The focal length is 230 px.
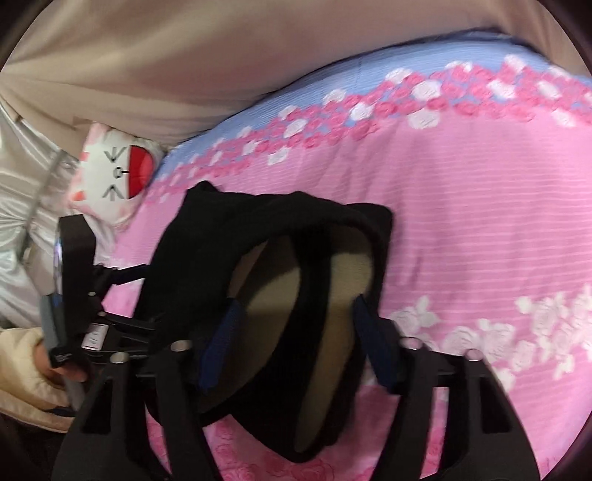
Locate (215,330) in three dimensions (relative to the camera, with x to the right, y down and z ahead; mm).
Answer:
(-33, 36, 87)

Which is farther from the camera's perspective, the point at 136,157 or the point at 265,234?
the point at 136,157

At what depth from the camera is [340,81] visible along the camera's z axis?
0.309 m

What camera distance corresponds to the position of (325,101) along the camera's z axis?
1.022ft

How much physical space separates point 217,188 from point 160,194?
35.4cm

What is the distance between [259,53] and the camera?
10.15 inches

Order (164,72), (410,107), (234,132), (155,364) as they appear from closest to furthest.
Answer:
(155,364), (410,107), (164,72), (234,132)

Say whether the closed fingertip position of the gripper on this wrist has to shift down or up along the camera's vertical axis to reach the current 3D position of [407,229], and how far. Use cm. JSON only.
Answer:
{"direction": "up", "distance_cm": 4.8}

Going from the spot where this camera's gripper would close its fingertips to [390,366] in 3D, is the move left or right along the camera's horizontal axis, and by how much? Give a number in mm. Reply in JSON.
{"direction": "right", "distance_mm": 33}

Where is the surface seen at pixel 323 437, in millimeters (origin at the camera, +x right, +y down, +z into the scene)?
(20, 138, 117)

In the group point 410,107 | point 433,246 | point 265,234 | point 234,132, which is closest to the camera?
point 265,234

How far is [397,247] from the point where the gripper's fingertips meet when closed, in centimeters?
8.9

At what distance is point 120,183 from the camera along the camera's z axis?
2.008 ft

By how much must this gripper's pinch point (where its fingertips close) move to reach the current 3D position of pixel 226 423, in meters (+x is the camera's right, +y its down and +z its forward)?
(-0.068, 0.137, 0.033)

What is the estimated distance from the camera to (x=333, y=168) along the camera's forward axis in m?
0.246

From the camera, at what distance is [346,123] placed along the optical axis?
26.7 centimetres

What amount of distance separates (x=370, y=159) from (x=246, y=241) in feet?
0.573

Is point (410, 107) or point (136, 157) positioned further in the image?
point (136, 157)

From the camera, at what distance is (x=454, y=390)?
5.7 cm

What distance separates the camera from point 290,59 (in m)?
0.277

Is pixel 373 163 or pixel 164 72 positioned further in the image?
pixel 164 72

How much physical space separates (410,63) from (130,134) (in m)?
0.860

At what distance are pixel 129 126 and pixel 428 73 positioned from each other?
2.683 feet

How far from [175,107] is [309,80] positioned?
0.333 metres

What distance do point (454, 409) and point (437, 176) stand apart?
0.601 ft

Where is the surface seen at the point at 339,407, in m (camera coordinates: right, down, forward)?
(0.029, 0.109, 0.121)

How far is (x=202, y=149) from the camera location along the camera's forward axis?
0.530 m
